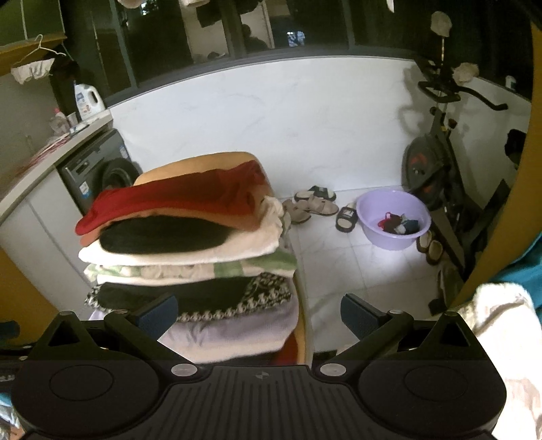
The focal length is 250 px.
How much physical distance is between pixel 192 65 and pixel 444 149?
5.187 ft

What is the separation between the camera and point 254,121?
146.1cm

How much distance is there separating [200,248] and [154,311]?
327 millimetres

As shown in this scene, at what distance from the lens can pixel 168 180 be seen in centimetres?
51.5

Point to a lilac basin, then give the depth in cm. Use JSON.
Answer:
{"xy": [393, 218], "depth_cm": 143.2}

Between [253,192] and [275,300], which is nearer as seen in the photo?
[275,300]

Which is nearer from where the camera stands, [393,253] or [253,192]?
[253,192]

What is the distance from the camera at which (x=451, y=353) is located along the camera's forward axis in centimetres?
5.1

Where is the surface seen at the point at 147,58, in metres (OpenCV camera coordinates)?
(-0.742, -1.175, 1.302)

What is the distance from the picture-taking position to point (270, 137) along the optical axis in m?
1.529

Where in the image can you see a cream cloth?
(501, 325)

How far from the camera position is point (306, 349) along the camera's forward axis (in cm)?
45.9

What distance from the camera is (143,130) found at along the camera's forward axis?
4.874 ft

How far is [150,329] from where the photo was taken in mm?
99

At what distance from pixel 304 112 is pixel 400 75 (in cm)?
69.0

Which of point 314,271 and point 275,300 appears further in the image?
point 314,271

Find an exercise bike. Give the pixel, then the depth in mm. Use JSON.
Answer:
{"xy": [440, 159], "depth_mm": 1046}

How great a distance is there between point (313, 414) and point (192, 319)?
41.6 cm

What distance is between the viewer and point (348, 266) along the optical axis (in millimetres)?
1293

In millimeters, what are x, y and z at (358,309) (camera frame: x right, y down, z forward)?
(47, 35, 107)
